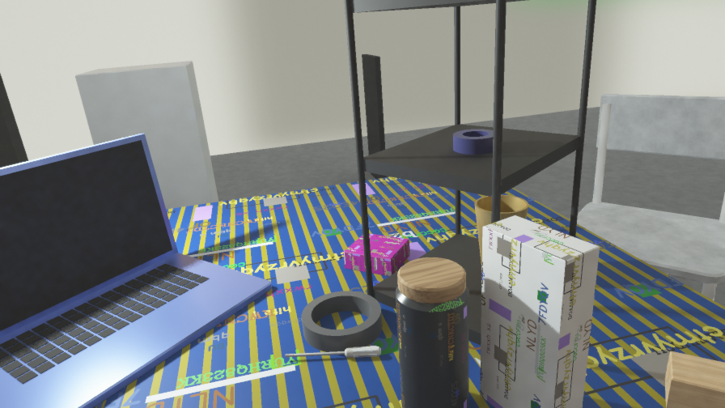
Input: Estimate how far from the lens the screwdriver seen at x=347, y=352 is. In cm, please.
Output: ~56.2 cm
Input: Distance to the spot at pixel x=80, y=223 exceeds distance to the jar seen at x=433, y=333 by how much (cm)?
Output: ~29.4 cm
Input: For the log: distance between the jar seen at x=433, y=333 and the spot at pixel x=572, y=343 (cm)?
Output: ~11.2 cm
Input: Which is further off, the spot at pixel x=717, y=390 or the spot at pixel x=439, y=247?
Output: The spot at pixel x=439, y=247
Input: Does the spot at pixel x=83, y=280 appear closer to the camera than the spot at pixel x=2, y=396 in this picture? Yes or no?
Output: No
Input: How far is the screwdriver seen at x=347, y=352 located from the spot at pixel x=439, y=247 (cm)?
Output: ~28.1 cm
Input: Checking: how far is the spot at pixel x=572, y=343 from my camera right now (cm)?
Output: ~39.7 cm
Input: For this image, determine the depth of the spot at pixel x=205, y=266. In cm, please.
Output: ~78.8 cm
